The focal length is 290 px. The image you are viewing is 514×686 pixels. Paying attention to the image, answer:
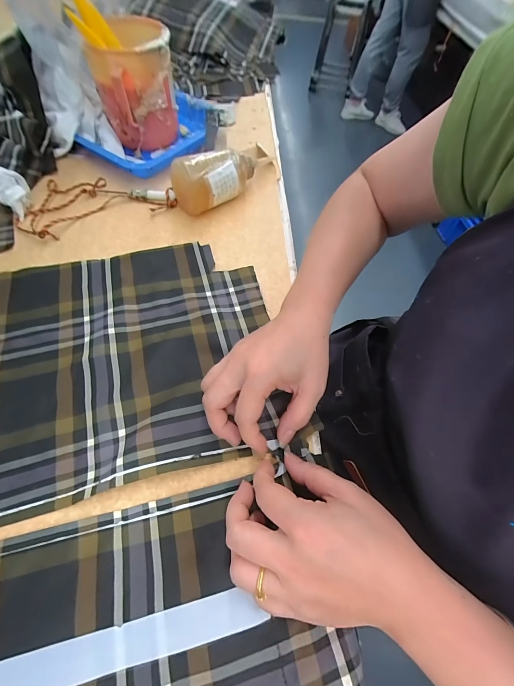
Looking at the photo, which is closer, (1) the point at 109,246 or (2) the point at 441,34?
(1) the point at 109,246

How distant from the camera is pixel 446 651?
15.3 cm

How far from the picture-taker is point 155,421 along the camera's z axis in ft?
0.845

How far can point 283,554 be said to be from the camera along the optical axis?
0.557 ft

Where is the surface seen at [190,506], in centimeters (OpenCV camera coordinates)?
(-5.4, 13.4, 22.9)

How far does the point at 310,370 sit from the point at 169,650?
0.211 m

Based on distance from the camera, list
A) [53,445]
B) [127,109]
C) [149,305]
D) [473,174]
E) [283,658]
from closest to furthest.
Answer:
[283,658] → [473,174] → [53,445] → [149,305] → [127,109]

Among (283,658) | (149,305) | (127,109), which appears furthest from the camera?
(127,109)

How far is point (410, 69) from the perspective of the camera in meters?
1.983

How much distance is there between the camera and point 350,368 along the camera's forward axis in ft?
1.163

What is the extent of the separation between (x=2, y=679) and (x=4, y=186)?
1.631 ft

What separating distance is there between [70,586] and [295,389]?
0.714 ft

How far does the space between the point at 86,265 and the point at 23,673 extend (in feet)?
1.189

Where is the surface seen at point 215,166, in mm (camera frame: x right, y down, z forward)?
(-54, -222, 385)

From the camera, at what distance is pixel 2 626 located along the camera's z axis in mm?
184

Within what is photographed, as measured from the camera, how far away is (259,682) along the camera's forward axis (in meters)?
0.176

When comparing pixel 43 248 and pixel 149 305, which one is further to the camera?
pixel 43 248

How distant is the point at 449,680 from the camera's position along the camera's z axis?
0.152 metres

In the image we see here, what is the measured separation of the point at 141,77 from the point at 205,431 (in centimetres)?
48.2

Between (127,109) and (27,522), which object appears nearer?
(27,522)

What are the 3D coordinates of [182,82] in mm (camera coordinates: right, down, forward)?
(-153, -527, 627)

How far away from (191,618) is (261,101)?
2.599 feet

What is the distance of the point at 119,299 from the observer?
0.334 m
